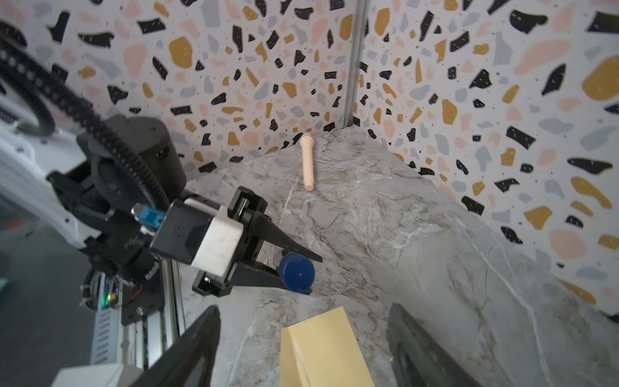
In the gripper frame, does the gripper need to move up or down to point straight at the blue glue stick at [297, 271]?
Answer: Down.
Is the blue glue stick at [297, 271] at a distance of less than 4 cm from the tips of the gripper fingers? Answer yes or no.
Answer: No.
